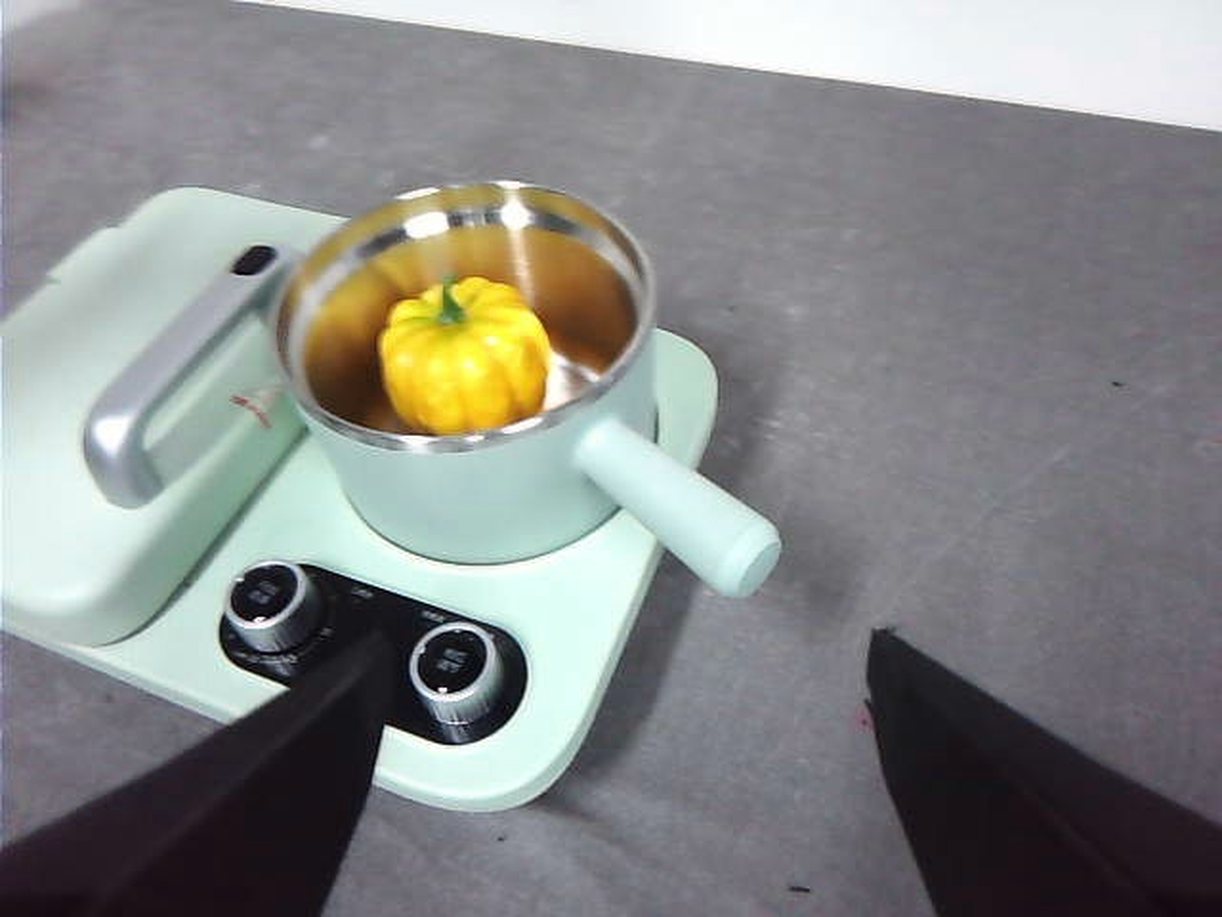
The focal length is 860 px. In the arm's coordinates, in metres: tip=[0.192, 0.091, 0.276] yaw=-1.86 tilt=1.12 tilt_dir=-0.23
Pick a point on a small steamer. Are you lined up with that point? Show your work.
Small steamer: pixel (468, 497)
Spot straight below the gripper: below the picture
Error right in the picture: about -0.077 m
Error up in the picture: about 0.151 m
Picture right, in the arm's axes = (cos(yaw), sin(yaw)) = (cos(-1.86), sin(-1.86)) = (-0.285, -0.958)
Picture up, in the arm's axes = (-sin(yaw), cos(yaw)) = (0.958, -0.285)
Move = error right * picture right + error up * picture up = -0.077 * (-0.285, -0.958) + 0.151 * (0.958, -0.285) = (0.167, 0.031) m
New position = tip + move = (0.192, 0.091) + (0.167, 0.031) = (0.359, 0.122) m
Length of the move = sqrt(0.167^2 + 0.031^2) = 0.170 m
Lined up (within 0.02 m)? 0.170 >= 0.02, so no
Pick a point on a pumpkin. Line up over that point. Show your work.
Pumpkin: pixel (463, 356)
Spot straight below the gripper: below the picture
Error right in the picture: about -0.089 m
Error up in the picture: about 0.229 m
Picture right, in the arm's axes = (cos(yaw), sin(yaw)) = (cos(-1.86), sin(-1.86)) = (-0.285, -0.958)
Picture up, in the arm's axes = (-sin(yaw), cos(yaw)) = (0.958, -0.285)
Move = error right * picture right + error up * picture up = -0.089 * (-0.285, -0.958) + 0.229 * (0.958, -0.285) = (0.245, 0.020) m
New position = tip + move = (0.192, 0.091) + (0.245, 0.020) = (0.437, 0.111) m
Length of the move = sqrt(0.245^2 + 0.020^2) = 0.246 m
Lined up before the move (within 0.02 m)? 0.246 >= 0.02, so no
